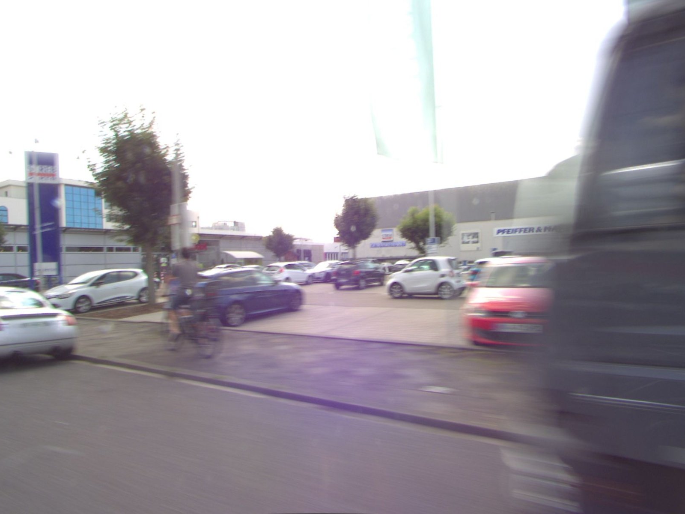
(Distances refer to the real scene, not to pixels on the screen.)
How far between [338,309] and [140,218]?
7559 millimetres

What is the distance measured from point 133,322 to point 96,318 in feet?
6.55

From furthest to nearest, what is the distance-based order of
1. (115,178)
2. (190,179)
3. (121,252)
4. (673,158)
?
(121,252)
(190,179)
(115,178)
(673,158)

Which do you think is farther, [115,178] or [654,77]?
[115,178]

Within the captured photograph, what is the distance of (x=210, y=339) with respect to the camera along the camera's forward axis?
7011mm

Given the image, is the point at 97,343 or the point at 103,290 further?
the point at 103,290

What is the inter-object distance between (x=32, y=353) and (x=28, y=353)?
0.10m

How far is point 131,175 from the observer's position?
45.1ft

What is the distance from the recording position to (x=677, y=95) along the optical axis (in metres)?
2.21

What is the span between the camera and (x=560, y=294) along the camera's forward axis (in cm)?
167

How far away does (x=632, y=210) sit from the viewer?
1.62m

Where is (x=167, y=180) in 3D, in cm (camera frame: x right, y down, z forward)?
(-607, -253, 1423)

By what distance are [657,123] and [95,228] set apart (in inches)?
1674

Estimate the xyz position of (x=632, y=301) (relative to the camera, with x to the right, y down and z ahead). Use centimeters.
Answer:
(106, 16, 160)

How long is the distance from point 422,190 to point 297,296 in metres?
55.1

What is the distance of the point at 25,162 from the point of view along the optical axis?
1565 centimetres

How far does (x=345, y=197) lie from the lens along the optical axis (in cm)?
2838

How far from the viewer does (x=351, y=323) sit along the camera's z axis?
33.8 feet

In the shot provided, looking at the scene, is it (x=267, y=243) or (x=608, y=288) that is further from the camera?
(x=267, y=243)

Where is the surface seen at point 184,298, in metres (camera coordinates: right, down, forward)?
(-2.75, 0.69, 7.16)

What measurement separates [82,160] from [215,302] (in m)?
9.77

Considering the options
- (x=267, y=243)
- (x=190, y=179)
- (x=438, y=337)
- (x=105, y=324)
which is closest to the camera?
(x=438, y=337)

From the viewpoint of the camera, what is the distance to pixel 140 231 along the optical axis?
1483cm
